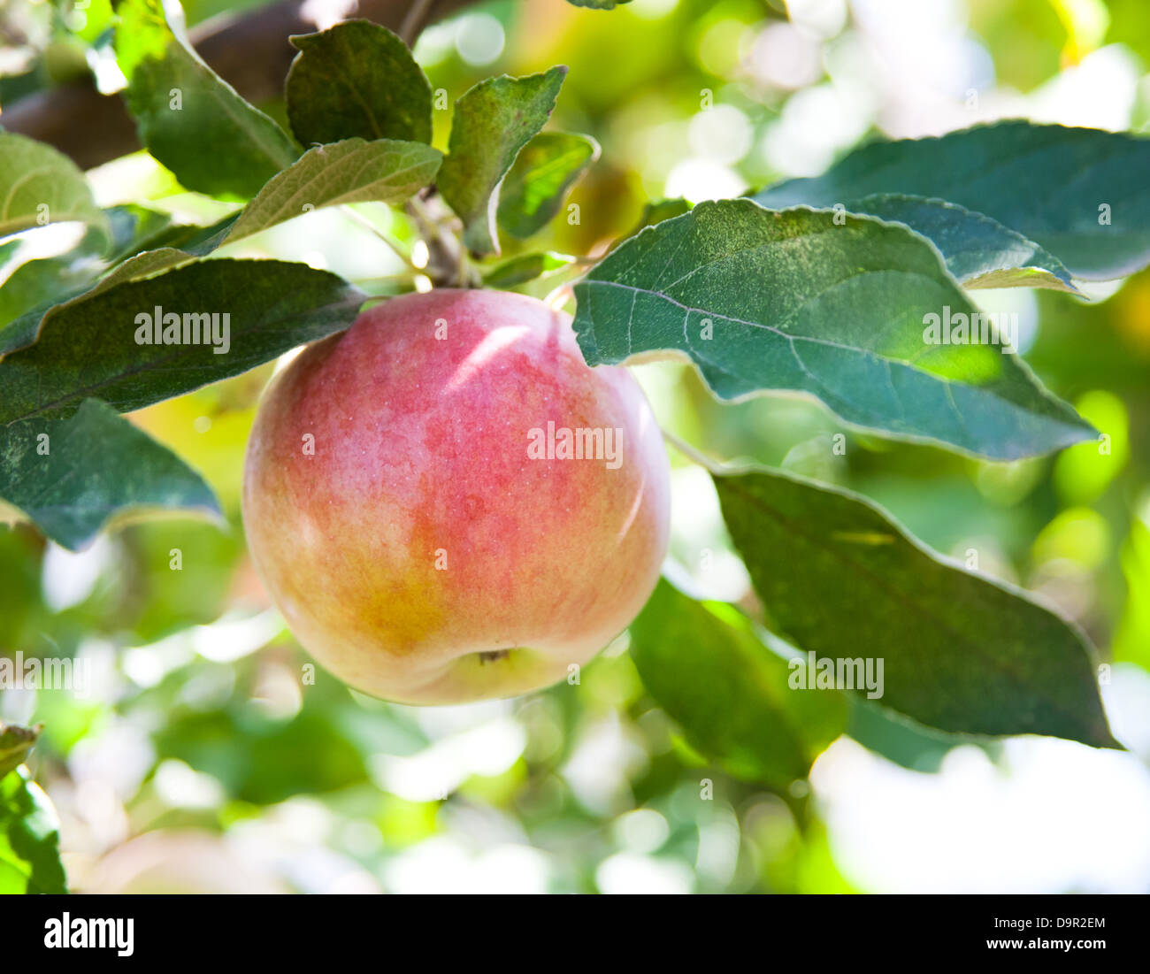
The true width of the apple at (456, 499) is 7.8cm.
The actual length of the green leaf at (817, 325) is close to 8.3cm.
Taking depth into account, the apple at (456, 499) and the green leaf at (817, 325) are 7.5cm apart.
